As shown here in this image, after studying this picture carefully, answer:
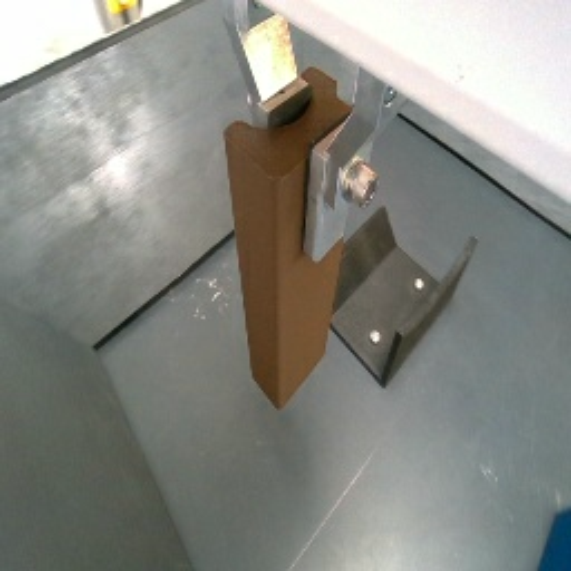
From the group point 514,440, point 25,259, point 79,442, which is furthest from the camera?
point 25,259

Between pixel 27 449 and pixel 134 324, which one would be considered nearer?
pixel 27 449

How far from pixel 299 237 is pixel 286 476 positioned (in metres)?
0.216

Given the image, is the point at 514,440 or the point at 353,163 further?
the point at 514,440

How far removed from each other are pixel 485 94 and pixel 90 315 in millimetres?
386

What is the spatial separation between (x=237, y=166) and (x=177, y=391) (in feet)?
0.853

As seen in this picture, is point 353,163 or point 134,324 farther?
point 134,324

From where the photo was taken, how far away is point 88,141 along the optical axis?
36.5 centimetres

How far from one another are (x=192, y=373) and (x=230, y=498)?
0.102 m

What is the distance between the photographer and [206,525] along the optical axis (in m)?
0.293

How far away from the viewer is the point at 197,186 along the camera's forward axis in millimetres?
415

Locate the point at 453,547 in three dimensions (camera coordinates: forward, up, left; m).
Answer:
(0.280, -0.158, -0.142)

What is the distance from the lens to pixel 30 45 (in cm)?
39.1

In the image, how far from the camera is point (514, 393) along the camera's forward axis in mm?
337

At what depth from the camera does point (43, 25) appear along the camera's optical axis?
15.63 inches

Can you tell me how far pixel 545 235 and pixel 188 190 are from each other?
437mm

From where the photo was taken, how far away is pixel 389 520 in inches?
11.44

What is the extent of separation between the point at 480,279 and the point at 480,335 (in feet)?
0.192

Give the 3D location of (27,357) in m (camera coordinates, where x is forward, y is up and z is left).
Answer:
(0.306, -0.047, 0.222)

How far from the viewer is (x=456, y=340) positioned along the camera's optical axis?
0.366 meters

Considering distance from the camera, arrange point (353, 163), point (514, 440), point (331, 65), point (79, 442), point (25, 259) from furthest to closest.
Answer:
point (331, 65)
point (25, 259)
point (514, 440)
point (79, 442)
point (353, 163)

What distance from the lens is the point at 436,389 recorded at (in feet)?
1.124

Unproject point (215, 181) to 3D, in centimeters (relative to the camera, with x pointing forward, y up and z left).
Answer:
(42.5, 9.7, 7.7)
